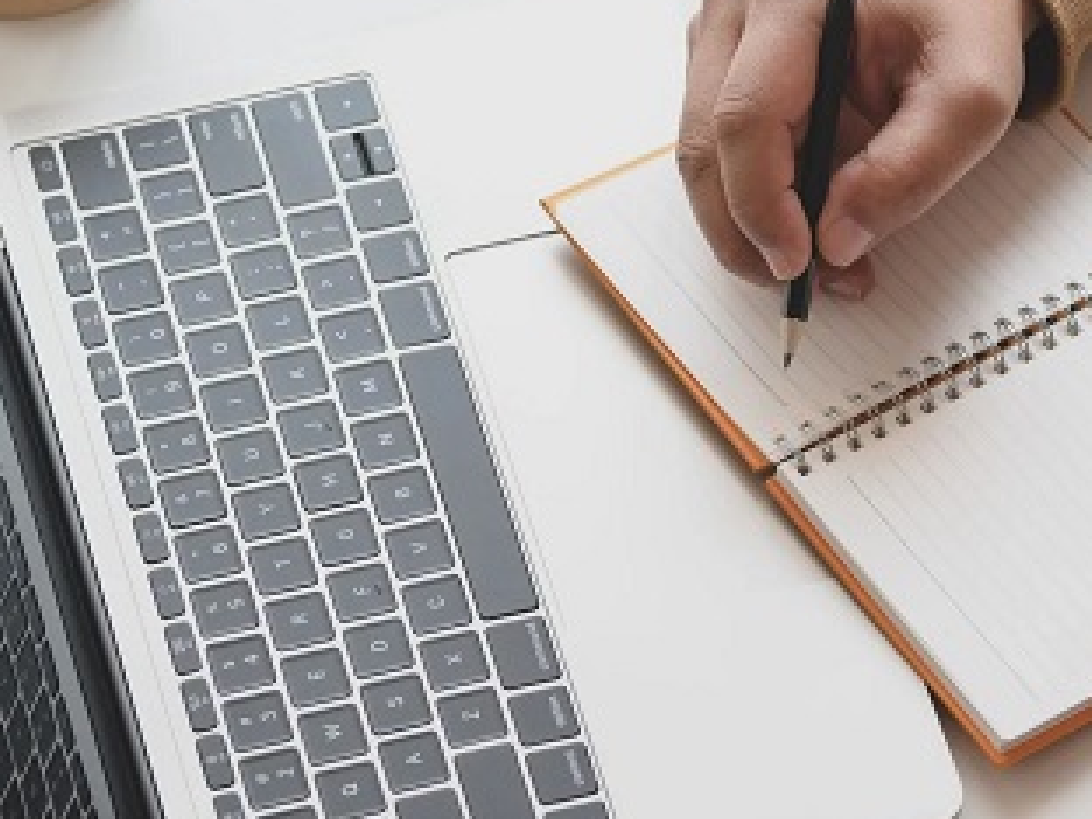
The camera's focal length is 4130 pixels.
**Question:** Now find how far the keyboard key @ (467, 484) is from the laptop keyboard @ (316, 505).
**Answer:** approximately 0.05 m

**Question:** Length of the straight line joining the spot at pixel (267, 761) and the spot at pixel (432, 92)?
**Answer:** approximately 0.25 m

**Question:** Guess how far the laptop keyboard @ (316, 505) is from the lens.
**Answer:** approximately 1.28 m

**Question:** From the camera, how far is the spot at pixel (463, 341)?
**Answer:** approximately 1.32 m

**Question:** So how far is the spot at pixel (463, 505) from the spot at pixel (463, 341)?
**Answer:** approximately 0.06 m

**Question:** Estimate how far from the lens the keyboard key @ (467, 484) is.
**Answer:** approximately 1.29 m

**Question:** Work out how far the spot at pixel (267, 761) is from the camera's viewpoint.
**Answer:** approximately 1.24 m

